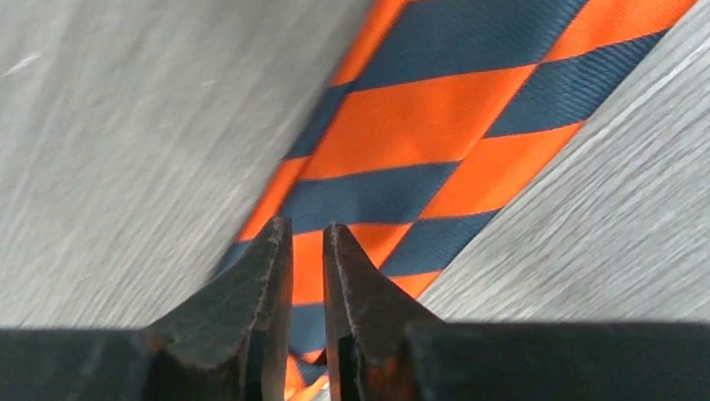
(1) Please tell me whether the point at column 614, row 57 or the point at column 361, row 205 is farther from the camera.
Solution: the point at column 361, row 205
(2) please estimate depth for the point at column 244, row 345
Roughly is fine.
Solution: about 3 inches
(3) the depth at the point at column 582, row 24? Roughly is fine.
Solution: about 5 inches
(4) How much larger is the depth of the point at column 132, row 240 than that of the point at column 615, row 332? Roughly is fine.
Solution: about 6 inches
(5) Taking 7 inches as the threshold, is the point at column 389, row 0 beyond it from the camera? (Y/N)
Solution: N
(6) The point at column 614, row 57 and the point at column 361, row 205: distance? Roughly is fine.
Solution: about 3 inches
